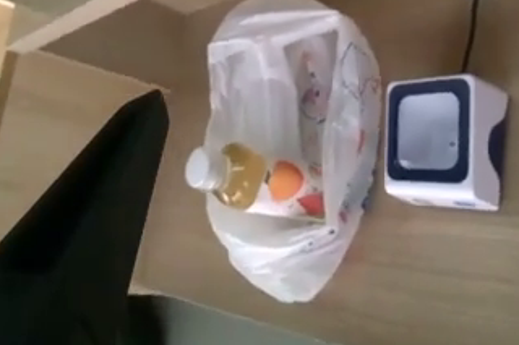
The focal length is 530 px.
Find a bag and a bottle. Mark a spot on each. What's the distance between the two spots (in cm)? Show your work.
Bag: pixel (279, 250), depth: about 52.7 cm
Bottle: pixel (258, 185), depth: about 53.1 cm
Gap in the image plane: about 6.8 cm
Depth gap = 53.1 - 52.7 = 0.4 cm
Straight-line distance = sqrt(gap in the image plane^2 + depth gap^2) = sqrt(6.8^2 + 0.4^2) = 6.8 cm
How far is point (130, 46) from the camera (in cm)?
86.6
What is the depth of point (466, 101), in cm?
44.4
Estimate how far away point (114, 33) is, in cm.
84.5
